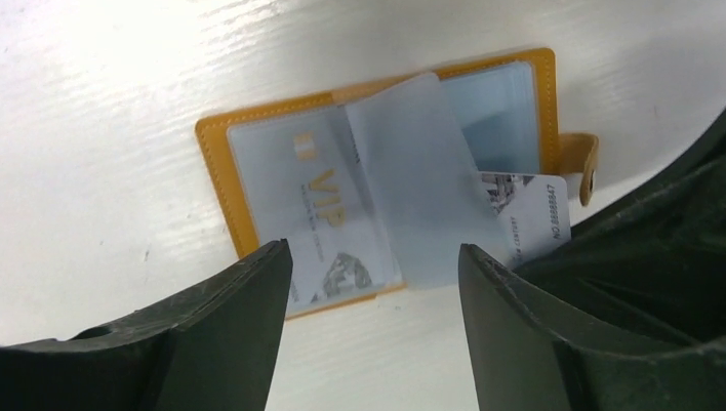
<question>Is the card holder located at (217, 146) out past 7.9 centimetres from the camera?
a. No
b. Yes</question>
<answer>b</answer>
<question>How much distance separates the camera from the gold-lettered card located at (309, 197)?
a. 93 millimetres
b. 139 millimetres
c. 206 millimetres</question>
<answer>c</answer>
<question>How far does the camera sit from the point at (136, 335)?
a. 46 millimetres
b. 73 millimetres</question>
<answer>b</answer>
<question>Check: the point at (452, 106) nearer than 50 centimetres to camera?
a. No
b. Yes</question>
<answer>b</answer>
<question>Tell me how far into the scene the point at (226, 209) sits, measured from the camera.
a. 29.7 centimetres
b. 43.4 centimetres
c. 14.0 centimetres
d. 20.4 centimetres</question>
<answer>d</answer>
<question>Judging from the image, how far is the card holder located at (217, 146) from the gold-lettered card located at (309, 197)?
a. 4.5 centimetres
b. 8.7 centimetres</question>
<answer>a</answer>
